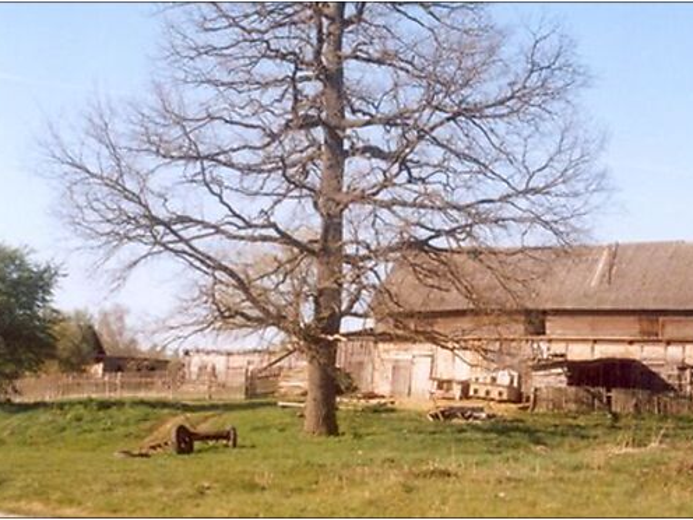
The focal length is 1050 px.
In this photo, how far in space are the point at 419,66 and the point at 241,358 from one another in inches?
298

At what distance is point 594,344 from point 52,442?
69.7ft

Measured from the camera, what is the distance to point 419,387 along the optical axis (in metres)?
36.9

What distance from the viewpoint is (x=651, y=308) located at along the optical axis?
3527cm

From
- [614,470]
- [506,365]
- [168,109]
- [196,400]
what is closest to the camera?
[614,470]

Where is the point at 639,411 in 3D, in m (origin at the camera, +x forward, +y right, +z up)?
(31.20, 8.78, -4.55)

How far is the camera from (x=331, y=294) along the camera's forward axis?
68.3 ft

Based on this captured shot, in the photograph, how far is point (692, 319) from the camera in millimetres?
34921

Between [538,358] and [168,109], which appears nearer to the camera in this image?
[168,109]

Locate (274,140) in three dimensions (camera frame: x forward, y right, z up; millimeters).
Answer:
(20936, -1434, 2383)

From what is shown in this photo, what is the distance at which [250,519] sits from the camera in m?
12.6

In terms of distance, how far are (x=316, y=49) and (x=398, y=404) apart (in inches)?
606

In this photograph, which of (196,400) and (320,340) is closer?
(320,340)

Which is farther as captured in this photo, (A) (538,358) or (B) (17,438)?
(A) (538,358)

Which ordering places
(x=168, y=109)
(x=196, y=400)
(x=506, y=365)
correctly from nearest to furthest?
(x=168, y=109)
(x=196, y=400)
(x=506, y=365)

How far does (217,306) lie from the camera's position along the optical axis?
2072 centimetres

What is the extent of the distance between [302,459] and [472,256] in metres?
5.66

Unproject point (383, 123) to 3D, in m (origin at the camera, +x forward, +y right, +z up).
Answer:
(20.96, 0.74, 2.73)

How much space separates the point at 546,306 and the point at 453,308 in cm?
994

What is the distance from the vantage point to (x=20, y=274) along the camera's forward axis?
70.2ft

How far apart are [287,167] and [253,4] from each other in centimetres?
330

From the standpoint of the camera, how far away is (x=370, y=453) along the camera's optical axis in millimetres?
19526

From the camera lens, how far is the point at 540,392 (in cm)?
3344
